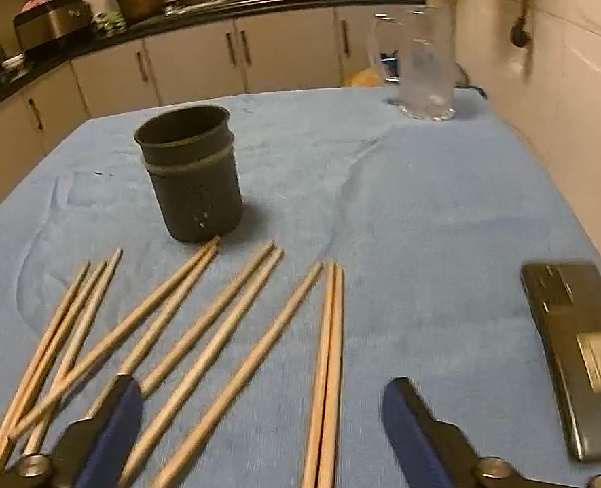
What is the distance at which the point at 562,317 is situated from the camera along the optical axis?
24.6 centimetres

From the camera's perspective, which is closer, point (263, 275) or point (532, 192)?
point (263, 275)

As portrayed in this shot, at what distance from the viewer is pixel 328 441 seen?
203 millimetres

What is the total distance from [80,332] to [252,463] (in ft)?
0.553

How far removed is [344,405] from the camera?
0.742 feet

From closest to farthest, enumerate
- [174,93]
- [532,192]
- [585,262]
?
[585,262], [532,192], [174,93]

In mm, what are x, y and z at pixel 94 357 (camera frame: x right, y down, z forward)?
(-141, 77, 255)

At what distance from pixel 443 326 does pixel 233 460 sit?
0.158m

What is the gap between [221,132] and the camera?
0.317 metres

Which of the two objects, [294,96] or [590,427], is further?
[294,96]

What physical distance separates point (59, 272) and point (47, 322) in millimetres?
66

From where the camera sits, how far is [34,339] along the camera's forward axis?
280 millimetres

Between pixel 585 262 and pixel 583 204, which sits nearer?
pixel 585 262

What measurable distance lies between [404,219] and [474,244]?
6.6 centimetres

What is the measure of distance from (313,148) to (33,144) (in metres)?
1.238

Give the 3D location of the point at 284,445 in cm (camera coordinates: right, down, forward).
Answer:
(-0.7, 10.9, 20.9)

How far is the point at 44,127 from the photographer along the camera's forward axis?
128.7cm

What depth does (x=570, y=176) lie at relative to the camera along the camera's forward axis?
0.538 metres

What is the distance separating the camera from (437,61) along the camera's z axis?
47.9 centimetres

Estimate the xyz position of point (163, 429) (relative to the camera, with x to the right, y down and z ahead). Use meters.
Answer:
(-0.079, 0.108, 0.217)

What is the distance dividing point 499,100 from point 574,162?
339 millimetres

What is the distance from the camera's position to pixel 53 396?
8.95 inches

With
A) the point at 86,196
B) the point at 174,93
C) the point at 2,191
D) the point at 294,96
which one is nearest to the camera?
the point at 86,196
